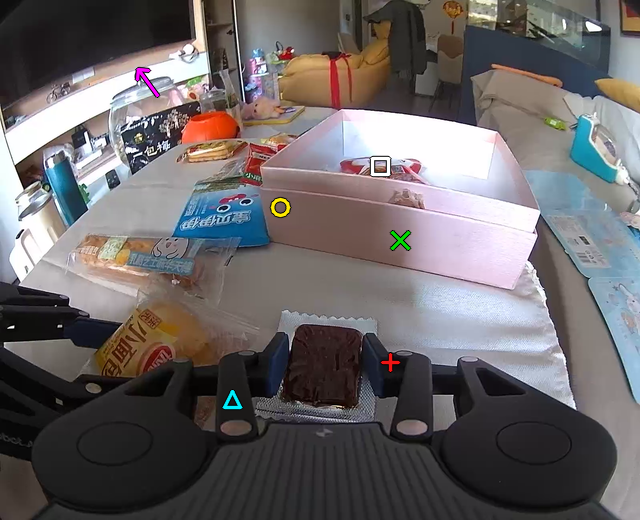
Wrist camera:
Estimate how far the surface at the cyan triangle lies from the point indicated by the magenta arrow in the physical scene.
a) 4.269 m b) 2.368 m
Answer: b
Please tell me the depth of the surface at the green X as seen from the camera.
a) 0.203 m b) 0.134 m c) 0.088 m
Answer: a
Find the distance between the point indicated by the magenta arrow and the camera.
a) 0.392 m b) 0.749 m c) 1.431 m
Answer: c
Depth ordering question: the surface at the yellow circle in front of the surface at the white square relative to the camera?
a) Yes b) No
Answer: a
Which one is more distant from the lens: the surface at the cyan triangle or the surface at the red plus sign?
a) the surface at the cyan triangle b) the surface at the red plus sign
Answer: b
